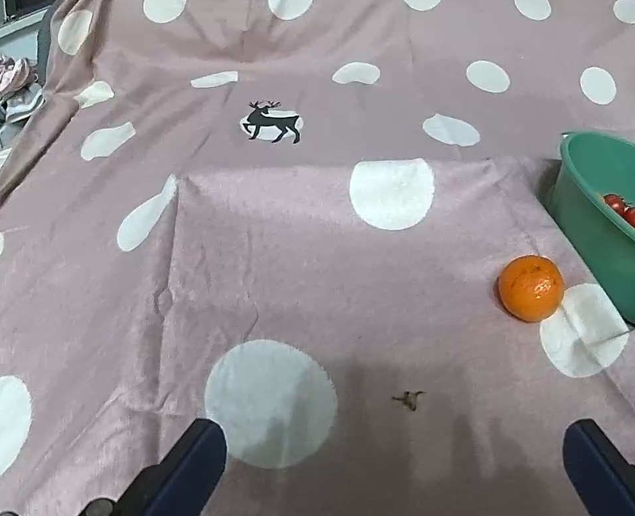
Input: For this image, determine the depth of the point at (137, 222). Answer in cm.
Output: Depth: 30.1 cm.
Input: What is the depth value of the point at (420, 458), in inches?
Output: I'd say 6.9 in.
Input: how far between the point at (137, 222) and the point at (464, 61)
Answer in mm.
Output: About 520 mm.
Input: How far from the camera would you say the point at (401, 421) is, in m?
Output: The point at (401, 421) sits about 0.192 m away.
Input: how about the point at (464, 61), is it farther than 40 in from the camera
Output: no
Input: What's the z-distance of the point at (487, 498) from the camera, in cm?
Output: Around 15.6 cm.
